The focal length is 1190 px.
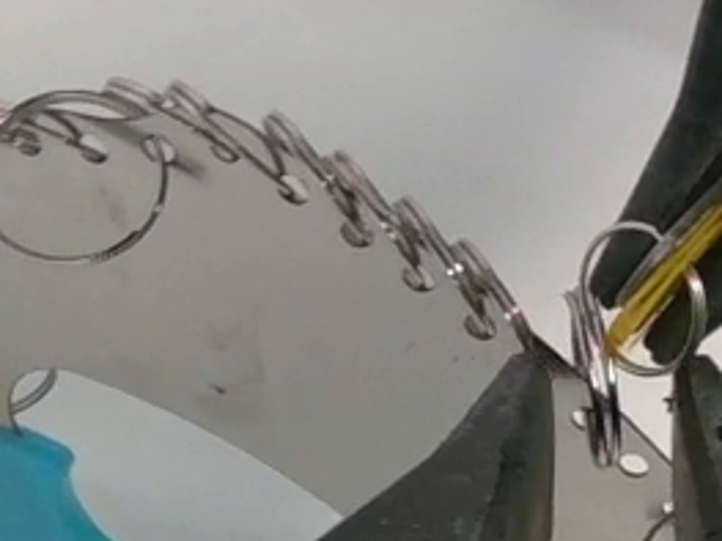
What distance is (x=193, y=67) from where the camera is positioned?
0.38m

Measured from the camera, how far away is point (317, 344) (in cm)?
16.4

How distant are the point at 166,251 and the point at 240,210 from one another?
0.01 meters

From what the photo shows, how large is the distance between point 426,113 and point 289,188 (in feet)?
0.71

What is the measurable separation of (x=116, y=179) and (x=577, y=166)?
21.1cm

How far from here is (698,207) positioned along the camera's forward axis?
12.7 cm

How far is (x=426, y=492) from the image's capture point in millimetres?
101

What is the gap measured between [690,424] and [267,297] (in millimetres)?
67

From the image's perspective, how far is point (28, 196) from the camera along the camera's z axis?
168 mm

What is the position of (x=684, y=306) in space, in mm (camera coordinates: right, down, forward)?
(38, 4, 136)

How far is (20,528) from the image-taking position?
0.21m

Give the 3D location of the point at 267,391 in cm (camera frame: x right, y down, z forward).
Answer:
(-1.2, 1.7, 17.2)

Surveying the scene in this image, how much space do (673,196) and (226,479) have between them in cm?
17.9

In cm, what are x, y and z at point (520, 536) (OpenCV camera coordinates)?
(1.3, 2.1, 9.4)

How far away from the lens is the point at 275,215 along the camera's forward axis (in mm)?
157

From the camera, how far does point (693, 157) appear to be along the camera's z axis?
122 millimetres

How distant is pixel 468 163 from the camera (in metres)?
0.35
